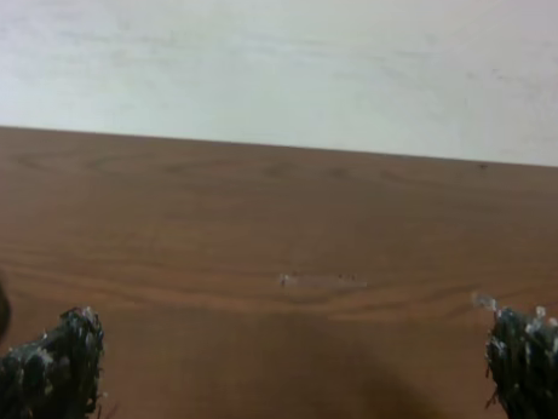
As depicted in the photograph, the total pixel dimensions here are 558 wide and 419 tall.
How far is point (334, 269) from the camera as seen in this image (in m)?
0.376

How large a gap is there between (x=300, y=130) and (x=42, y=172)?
356mm

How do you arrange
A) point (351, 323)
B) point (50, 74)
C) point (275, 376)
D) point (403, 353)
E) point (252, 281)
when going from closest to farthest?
point (275, 376), point (403, 353), point (351, 323), point (252, 281), point (50, 74)

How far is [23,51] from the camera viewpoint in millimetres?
551

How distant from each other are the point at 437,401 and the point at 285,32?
1.541 feet

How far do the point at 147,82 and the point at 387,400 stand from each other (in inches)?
20.19

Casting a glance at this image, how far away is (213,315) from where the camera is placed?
0.317m

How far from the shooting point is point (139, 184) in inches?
19.05

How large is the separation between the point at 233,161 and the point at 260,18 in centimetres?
19.6

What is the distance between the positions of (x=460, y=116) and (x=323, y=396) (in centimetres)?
49.0

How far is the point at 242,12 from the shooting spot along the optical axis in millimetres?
521

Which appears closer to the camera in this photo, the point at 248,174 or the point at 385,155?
the point at 248,174

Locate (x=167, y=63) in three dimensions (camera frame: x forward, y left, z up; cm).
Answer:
(55.7, 15.8, 20.7)

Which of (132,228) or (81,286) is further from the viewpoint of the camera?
(132,228)

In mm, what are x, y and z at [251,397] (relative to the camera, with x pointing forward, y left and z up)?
(260, 18, -124)

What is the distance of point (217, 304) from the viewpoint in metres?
0.328

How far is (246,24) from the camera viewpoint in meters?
0.529

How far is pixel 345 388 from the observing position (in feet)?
0.886

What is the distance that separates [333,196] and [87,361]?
16.56 inches

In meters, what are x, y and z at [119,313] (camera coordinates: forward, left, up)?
(0.312, 0.126, -0.082)

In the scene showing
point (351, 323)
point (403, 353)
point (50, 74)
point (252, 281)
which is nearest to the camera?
point (403, 353)

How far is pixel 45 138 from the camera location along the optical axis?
57.5cm

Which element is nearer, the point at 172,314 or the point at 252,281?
the point at 172,314
